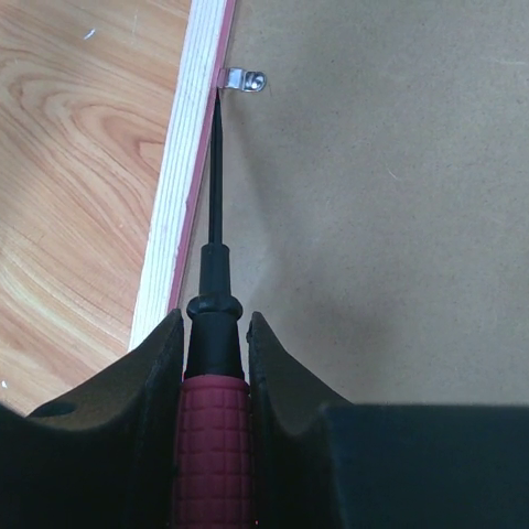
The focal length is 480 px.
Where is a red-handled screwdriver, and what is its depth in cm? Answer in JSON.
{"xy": [213, 495], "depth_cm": 9.6}
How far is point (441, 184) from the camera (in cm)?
16.4
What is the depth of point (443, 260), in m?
0.164
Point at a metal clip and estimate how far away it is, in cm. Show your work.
Position in the image: (239, 79)
Edge pixels: (222, 76), (265, 84)
Size in the image = √((265 − 222)² + (84 − 76)²) = 44 px
Physical size ≈ 1.7 cm
Distance = focal length × physical size / size in the image = 480 × 1.7 / 44 = 18.5 cm
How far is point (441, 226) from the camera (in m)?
0.164
